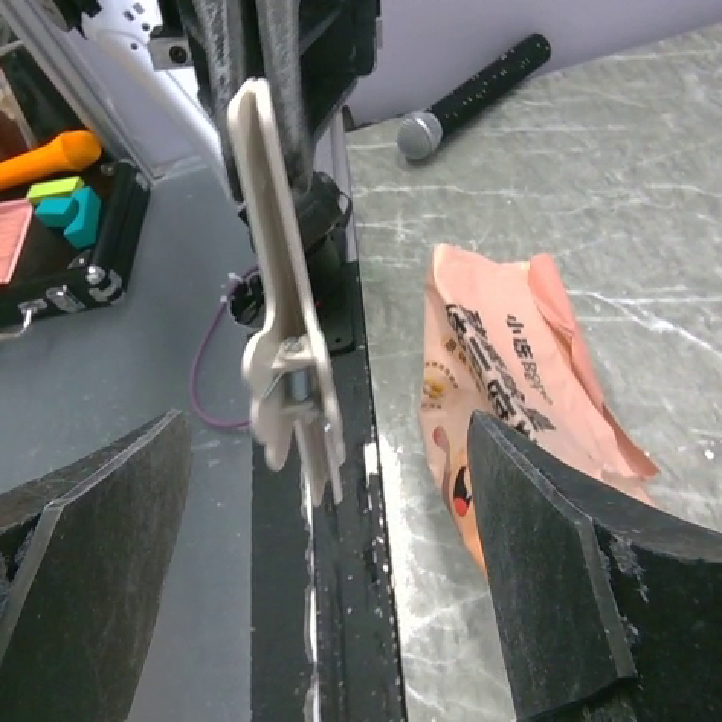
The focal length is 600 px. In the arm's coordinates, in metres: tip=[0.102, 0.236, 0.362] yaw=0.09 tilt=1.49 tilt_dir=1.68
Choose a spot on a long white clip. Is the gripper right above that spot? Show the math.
Long white clip: at (287, 374)
Spot straight below the gripper: (480, 650)
Offset right in the picture: about -0.005 m
Offset up in the picture: about 0.007 m
Picture right, in the arm's axes = (cos(yaw), sin(yaw)) = (cos(0.09), sin(0.09)) = (0.996, 0.090)
Picture up, in the arm's axes = (-sin(yaw), cos(yaw)) = (-0.090, 0.996)
Move = offset right * picture right + offset up * picture up = -0.005 * (0.996, 0.090) + 0.007 * (-0.090, 0.996) = (-0.006, 0.007) m
Goal = tip + move = (0.102, 0.236) + (-0.006, 0.007) = (0.096, 0.243) m
Length of the move = sqrt((-0.006)^2 + 0.007^2) = 0.009 m
Lined up (within 0.02 m)? 0.009 < 0.02, so yes
